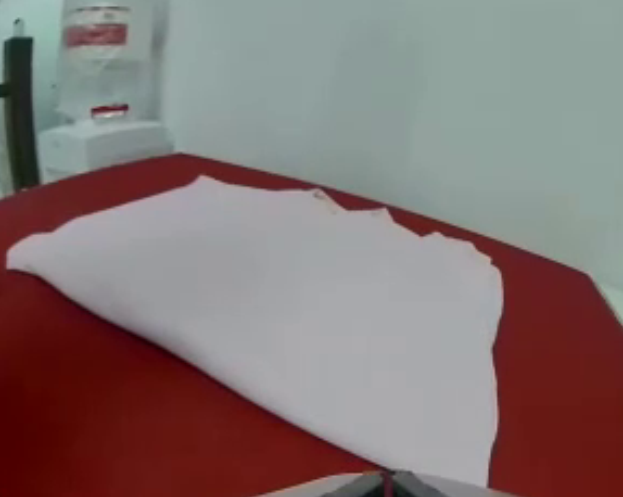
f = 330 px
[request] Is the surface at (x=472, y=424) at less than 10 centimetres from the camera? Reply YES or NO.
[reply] NO.
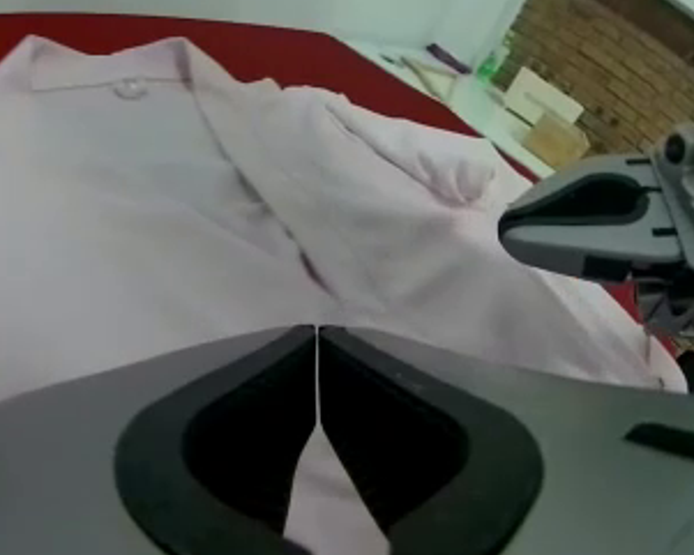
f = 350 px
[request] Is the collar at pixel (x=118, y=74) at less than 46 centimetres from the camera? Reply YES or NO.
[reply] YES.
